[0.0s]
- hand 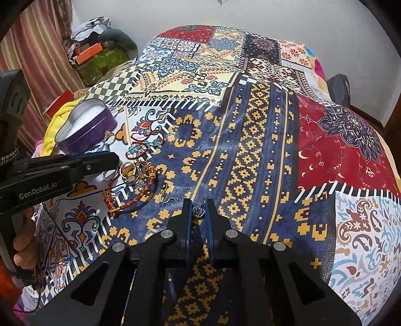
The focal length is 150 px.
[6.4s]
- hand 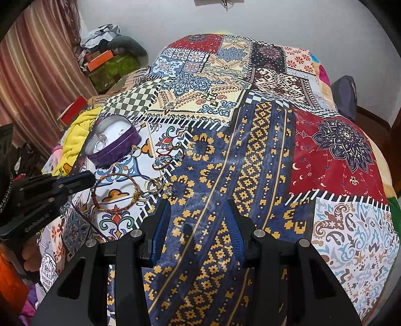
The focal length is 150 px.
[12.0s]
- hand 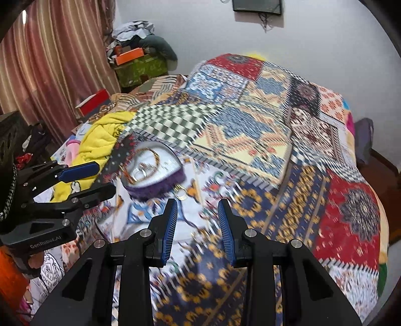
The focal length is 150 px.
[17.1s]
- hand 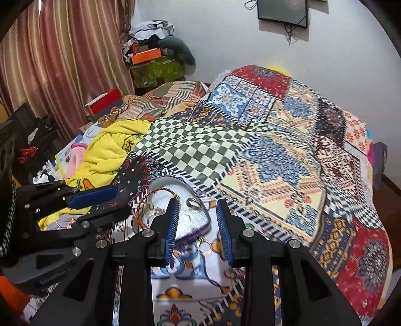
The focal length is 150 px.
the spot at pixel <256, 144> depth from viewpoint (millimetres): 270
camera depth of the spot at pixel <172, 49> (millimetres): 1189
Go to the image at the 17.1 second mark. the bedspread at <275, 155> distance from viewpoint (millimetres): 249
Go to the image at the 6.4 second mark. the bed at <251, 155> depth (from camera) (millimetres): 195
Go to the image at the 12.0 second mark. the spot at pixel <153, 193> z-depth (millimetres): 229
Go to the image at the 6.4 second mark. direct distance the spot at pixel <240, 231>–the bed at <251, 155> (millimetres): 135
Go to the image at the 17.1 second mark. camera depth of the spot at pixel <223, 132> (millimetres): 294
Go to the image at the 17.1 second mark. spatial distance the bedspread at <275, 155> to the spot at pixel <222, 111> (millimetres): 269
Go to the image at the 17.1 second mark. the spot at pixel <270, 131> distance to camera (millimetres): 381
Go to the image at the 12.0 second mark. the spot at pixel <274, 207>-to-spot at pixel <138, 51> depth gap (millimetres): 914
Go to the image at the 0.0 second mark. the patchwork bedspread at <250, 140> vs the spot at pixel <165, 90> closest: patchwork bedspread at <250, 140>
